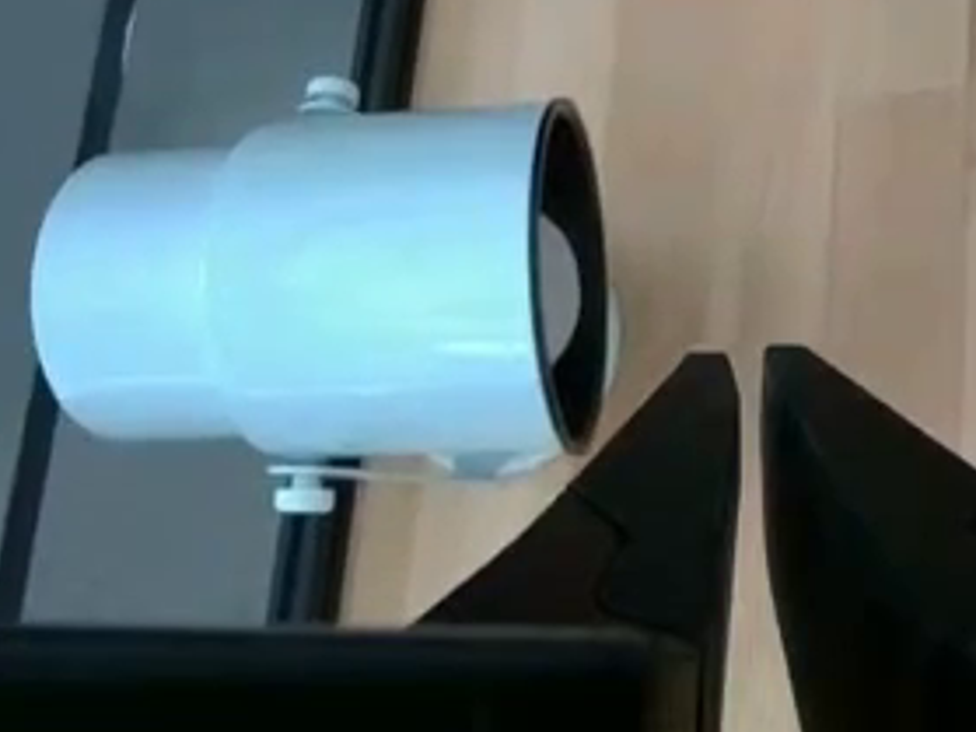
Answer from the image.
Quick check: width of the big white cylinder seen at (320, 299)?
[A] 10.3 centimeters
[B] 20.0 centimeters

[A] 10.3 centimeters

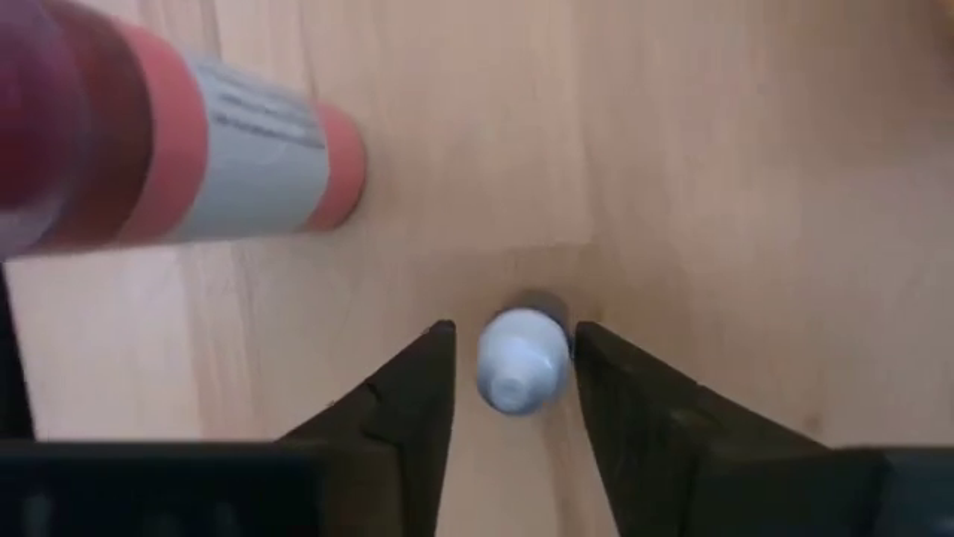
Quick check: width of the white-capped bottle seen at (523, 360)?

1.8 centimeters

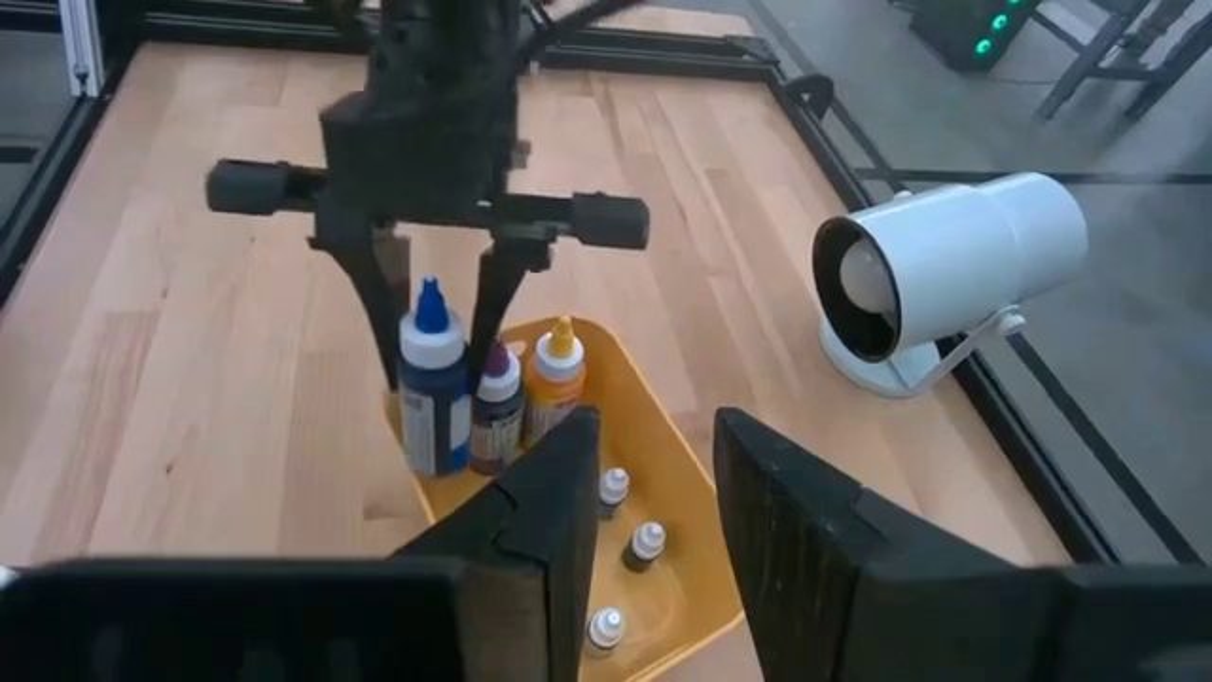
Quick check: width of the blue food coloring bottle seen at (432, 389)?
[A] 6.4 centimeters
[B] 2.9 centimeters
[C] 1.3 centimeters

[B] 2.9 centimeters

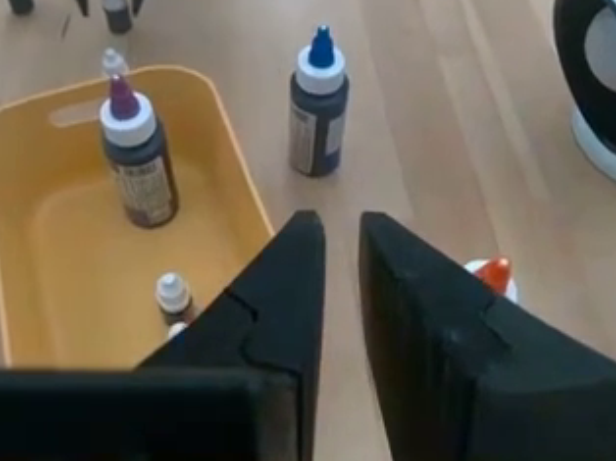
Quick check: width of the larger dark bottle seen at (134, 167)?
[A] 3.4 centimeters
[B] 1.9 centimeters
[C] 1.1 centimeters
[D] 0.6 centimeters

[A] 3.4 centimeters

